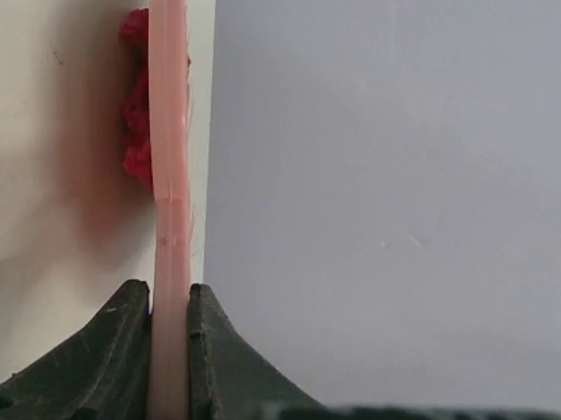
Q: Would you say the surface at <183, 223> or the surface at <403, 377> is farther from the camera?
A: The surface at <403, 377>.
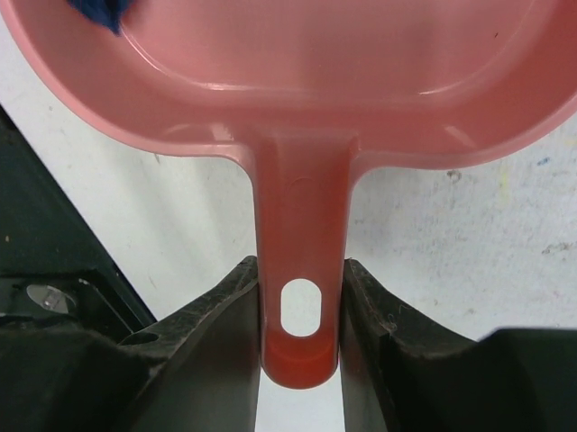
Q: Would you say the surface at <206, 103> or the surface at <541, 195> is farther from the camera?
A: The surface at <541, 195>.
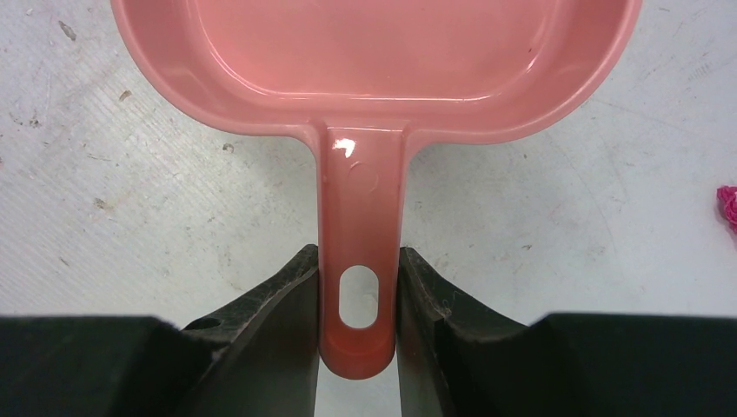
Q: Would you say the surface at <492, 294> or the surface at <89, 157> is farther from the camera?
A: The surface at <492, 294>.
